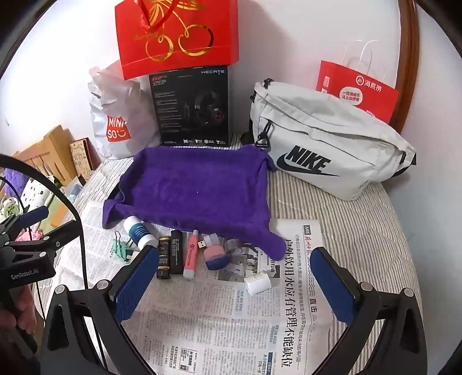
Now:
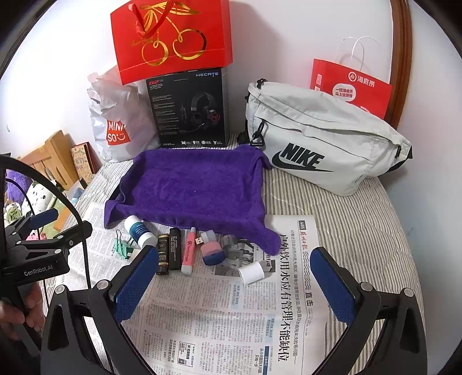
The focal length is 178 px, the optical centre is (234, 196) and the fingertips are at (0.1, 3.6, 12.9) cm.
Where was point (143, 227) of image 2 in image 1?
[143, 229]
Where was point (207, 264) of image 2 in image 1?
[210, 268]
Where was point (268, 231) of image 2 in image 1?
[273, 235]
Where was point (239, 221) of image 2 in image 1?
[243, 225]
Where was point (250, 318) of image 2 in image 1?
[255, 324]
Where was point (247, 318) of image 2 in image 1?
[251, 325]
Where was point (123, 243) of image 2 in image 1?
[122, 244]
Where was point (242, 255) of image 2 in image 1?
[246, 260]
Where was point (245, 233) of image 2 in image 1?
[249, 237]
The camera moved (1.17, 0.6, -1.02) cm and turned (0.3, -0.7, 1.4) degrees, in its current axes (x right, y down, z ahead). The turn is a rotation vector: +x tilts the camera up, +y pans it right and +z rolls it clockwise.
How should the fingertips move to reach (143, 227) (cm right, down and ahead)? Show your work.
Match in image 1: (143, 229)
Lens distortion: too large to triangulate
Estimated depth ≈ 29.1 cm
Right of the camera ≈ -16.6 cm
Down from the camera ≈ 5.7 cm
From the fingertips = (right, down, depth) - fingertips = (-16.6, 5.7, 29.1) - (0.1, 3.6, 12.9) = (-16.7, 2.1, 16.2) cm
Between the fingers? no
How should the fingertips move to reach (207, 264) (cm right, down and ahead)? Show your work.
Match in image 1: (210, 268)
Lens distortion: small
Without the rotation = (210, 268) rotated by (-0.3, 0.7, -1.4) degrees = (214, 270)
Parallax in x = 214 - 207 = 7 px, too small to triangulate
Estimated depth ≈ 26.6 cm
Right of the camera ≈ -4.3 cm
Down from the camera ≈ 10.8 cm
From the fingertips = (right, down, depth) - fingertips = (-4.3, 10.8, 26.6) - (0.1, 3.6, 12.9) = (-4.4, 7.2, 13.7) cm
Between the fingers? no
